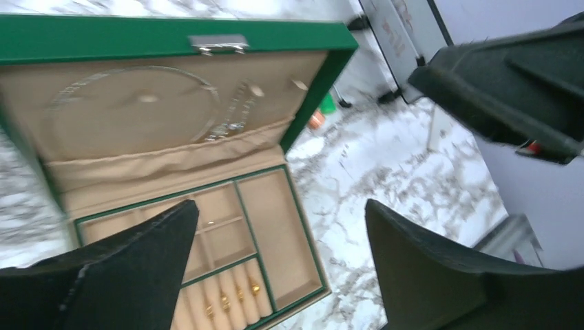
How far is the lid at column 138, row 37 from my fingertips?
4.6 inches
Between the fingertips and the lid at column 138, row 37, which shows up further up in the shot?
the lid at column 138, row 37
